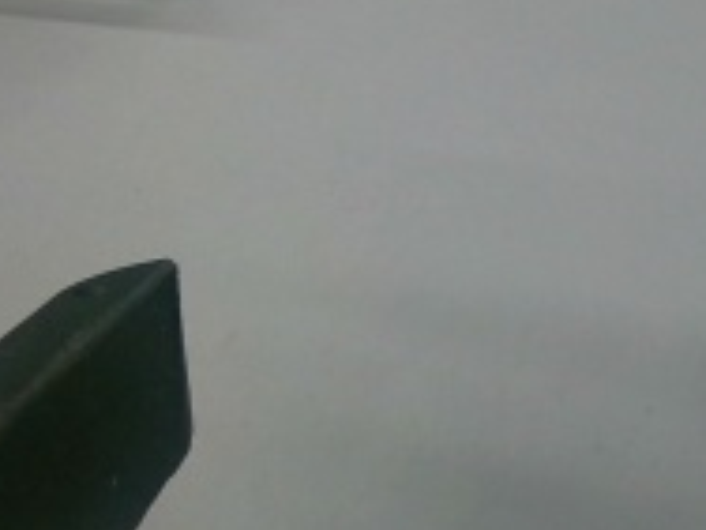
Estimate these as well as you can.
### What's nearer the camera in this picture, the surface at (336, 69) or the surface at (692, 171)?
surface at (692, 171)

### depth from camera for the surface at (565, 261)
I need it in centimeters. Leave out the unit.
14.8

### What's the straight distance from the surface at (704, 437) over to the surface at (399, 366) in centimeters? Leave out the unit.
5.2

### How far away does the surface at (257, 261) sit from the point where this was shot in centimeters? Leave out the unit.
16.6

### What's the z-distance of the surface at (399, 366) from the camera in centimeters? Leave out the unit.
14.4

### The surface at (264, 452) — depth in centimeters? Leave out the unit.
14.1

